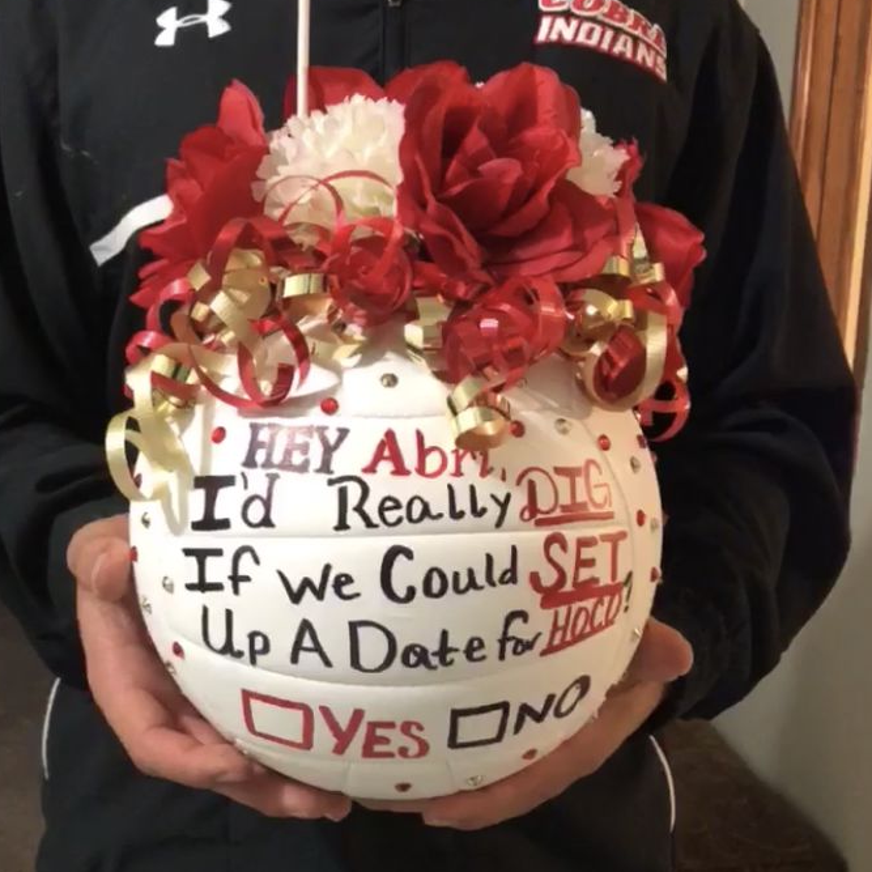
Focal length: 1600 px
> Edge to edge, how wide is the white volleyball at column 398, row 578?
20.9 cm
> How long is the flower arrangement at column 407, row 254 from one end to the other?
22.0 cm
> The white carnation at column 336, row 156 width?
6.1 cm
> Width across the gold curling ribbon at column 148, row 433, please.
2.9 cm
